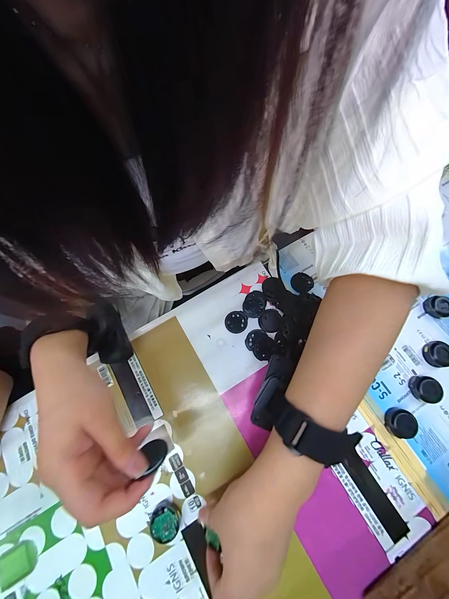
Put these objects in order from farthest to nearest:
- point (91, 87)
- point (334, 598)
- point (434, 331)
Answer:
point (434, 331) > point (334, 598) > point (91, 87)

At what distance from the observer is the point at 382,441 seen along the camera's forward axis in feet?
0.82

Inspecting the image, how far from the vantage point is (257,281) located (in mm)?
312

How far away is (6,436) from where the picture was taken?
0.856 feet

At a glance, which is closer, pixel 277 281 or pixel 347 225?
pixel 347 225

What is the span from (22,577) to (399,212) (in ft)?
1.54

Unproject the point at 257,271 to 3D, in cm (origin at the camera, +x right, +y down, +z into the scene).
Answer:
(4.7, -4.0, 31.5)

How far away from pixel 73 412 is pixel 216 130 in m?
0.20

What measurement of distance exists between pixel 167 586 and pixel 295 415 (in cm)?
23.1

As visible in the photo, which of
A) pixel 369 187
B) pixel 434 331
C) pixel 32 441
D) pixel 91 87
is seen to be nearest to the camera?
pixel 91 87

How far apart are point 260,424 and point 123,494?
0.12 m

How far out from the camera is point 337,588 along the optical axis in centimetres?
21.3

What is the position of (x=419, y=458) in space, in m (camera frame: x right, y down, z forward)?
(0.218, 0.178, 0.245)

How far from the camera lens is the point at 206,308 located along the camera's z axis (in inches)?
11.84

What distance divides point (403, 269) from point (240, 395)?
208 mm

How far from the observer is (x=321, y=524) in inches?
9.02

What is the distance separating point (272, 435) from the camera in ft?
0.56

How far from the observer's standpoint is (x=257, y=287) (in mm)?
310

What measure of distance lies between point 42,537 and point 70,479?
19.5 centimetres

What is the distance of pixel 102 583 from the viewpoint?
8.60 inches

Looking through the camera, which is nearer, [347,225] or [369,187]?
[369,187]

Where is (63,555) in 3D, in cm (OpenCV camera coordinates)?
(-16.5, 26.2, 22.5)

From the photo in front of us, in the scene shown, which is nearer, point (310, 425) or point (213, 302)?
point (310, 425)
